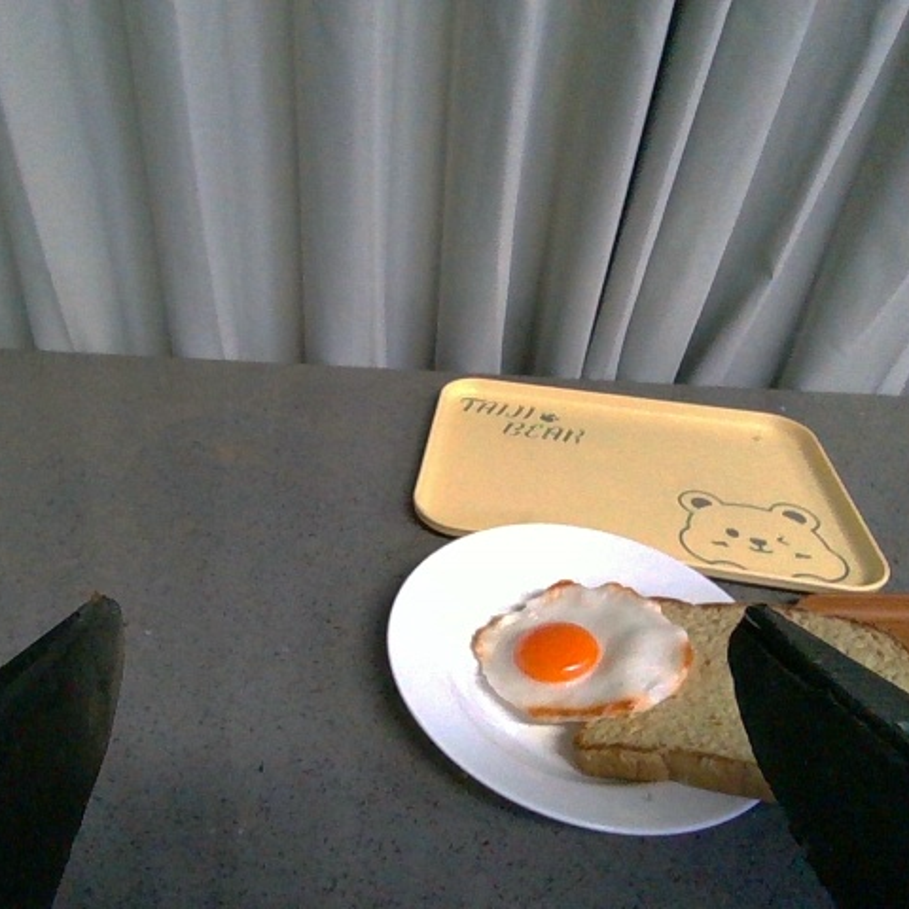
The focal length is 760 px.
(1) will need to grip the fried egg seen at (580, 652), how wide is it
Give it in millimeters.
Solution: Maybe 105 mm.
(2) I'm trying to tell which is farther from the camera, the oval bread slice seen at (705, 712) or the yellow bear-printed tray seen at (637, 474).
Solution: the yellow bear-printed tray
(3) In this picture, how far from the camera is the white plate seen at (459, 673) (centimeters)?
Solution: The white plate seen at (459, 673) sits about 40.0 cm away.
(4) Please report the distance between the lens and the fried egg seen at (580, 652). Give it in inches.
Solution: Maybe 15.2 in.
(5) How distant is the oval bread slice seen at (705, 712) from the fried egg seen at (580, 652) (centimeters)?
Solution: 6.6 cm
